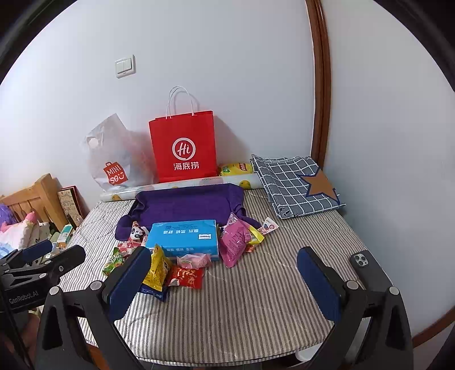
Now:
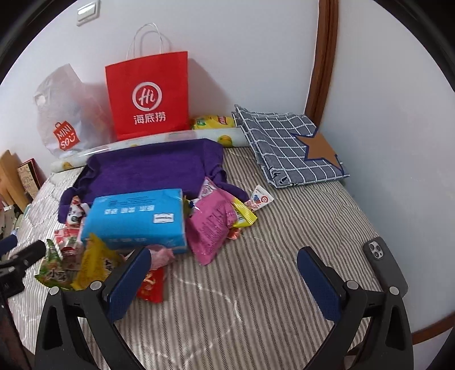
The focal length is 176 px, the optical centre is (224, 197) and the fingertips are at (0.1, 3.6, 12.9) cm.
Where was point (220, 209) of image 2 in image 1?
[240, 232]
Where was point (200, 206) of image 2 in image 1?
[227, 230]
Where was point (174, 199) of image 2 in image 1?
[210, 226]
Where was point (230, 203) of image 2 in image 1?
[247, 228]
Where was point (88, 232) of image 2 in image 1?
[152, 244]
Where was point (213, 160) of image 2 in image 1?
[236, 200]
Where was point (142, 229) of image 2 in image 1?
[190, 243]
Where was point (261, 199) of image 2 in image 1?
[269, 227]
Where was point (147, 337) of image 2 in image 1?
[187, 312]
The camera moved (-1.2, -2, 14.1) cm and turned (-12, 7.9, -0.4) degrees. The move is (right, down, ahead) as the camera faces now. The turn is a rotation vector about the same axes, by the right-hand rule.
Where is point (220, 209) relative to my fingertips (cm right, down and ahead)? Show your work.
In image 1: (240, 232)
Lens distortion: small
Without the rotation = (240, 232) rotated by (12, -7.9, 0.4) degrees = (215, 195)
Parallax in y = 195 − 209 = -14 px
Pixels from centre = 195 − 197 = -2 px
Depth = (focal length × move down − pixels from centre × move ahead) / parallax = (176 × (-2) − (-2) × 14.1) / (-14) = (-352 − (-28.2)) / (-14) = -323.8 / (-14) = 23.1 cm
Right of the camera = (x − centre x) × depth / focal length = (220 − 224) × 23.1 / 176 = -0.5 cm
Down from the camera = (y − centre y) × depth / focal length = (209 − 197) × 23.1 / 176 = 1.6 cm
Offset = (right, down, depth) − fingertips = (-0.5, 1.6, 23.1) − (0.1, 3.6, 12.9) = (-0.6, -2.0, 10.2) cm
Between the fingers? no
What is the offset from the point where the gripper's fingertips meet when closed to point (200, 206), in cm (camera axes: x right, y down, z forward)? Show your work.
In image 1: (227, 230)
Lens distortion: small
Without the rotation = (227, 230) rotated by (12, -7.9, 0.4) degrees = (203, 193)
Parallax in y = 193 − 206 = -13 px
Pixels from centre = 193 − 197 = -4 px
Depth = (focal length × move down − pixels from centre × move ahead) / parallax = (176 × (-2) − (-4) × 14.1) / (-13) = (-352 − (-56.4)) / (-13) = -295.6 / (-13) = 22.7 cm
Right of the camera = (x − centre x) × depth / focal length = (200 − 224) × 22.7 / 176 = -3.1 cm
Down from the camera = (y − centre y) × depth / focal length = (206 − 197) × 22.7 / 176 = 1.2 cm
Offset = (right, down, depth) − fingertips = (-3.1, 1.2, 22.7) − (0.1, 3.6, 12.9) = (-3.2, -2.4, 9.8) cm
Between the fingers? no
